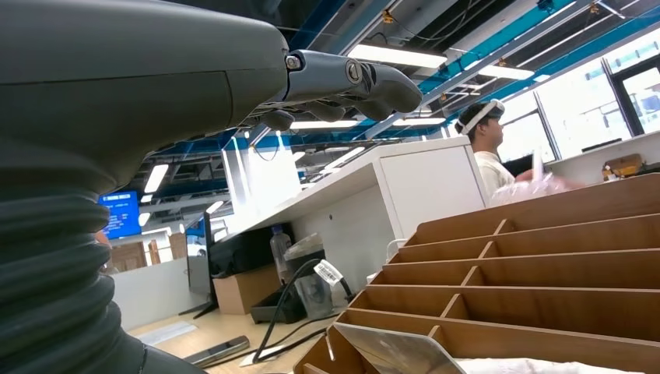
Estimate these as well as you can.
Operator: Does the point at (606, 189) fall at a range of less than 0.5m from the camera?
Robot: yes
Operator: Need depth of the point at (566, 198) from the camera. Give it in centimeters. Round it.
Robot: 21cm
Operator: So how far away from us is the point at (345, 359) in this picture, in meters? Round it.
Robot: 0.25m
